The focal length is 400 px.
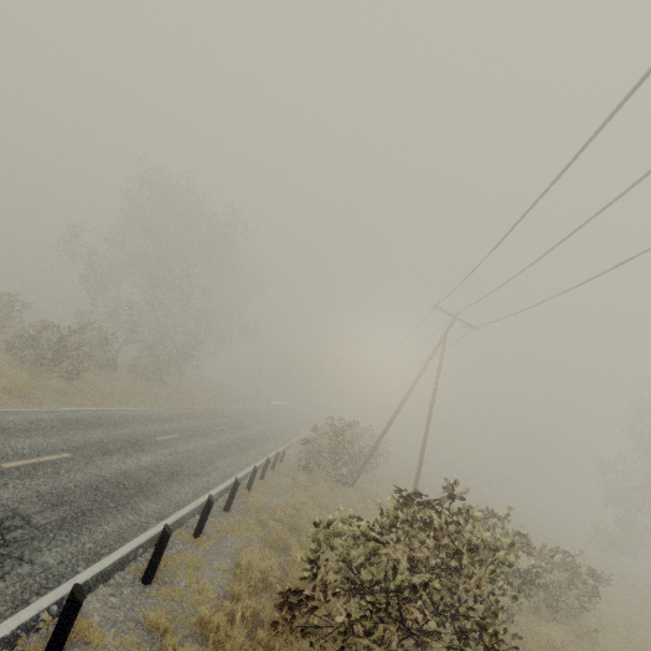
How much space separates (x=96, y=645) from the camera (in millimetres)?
5372

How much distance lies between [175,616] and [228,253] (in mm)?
32217

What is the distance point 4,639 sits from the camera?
186 inches

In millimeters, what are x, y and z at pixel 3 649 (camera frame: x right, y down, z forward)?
(-3980, 4001, 4648)

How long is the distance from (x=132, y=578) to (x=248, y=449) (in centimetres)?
1445

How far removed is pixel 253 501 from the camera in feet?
45.1

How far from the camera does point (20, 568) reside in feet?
19.3

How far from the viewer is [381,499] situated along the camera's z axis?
22558 millimetres

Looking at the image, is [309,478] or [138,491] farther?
[309,478]

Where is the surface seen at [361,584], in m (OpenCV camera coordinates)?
(0.60, 4.42, 6.72)

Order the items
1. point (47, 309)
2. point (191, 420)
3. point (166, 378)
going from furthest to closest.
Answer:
point (47, 309), point (166, 378), point (191, 420)

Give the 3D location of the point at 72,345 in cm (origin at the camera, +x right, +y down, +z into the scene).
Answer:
(-1397, 114, 2119)

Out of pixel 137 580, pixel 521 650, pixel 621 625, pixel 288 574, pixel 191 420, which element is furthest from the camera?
pixel 191 420

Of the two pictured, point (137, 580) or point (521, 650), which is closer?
point (137, 580)

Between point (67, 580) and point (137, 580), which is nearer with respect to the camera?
point (67, 580)

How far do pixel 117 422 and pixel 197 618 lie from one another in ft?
38.0

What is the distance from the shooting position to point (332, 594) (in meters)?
6.88

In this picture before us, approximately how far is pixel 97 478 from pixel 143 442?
15.7 feet

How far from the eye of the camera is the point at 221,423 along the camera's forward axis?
25.7 metres

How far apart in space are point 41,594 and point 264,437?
2227 centimetres

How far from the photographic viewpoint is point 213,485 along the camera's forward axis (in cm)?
1346

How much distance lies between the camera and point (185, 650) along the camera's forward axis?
5221 millimetres
